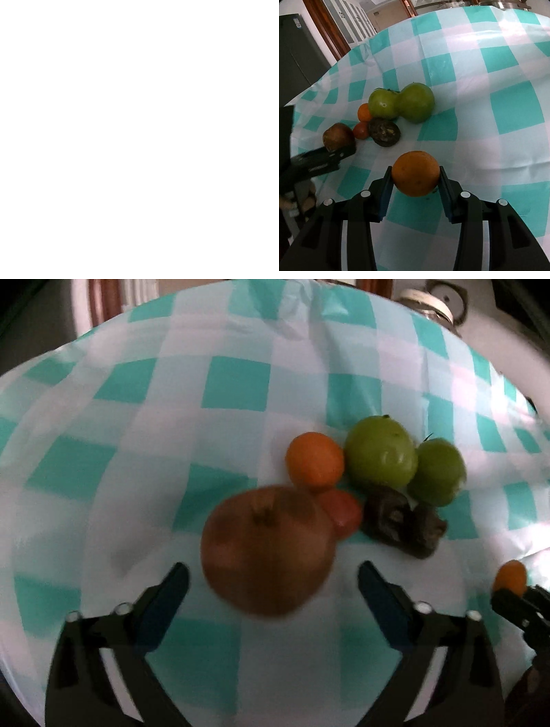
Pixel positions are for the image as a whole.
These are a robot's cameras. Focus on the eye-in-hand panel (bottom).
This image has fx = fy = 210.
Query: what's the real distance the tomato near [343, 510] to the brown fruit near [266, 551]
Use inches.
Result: 2.8 inches
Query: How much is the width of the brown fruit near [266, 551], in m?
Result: 0.059 meters
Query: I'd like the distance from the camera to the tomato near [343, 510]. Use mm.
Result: 127 millimeters
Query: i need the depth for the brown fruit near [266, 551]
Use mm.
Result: 75 millimeters
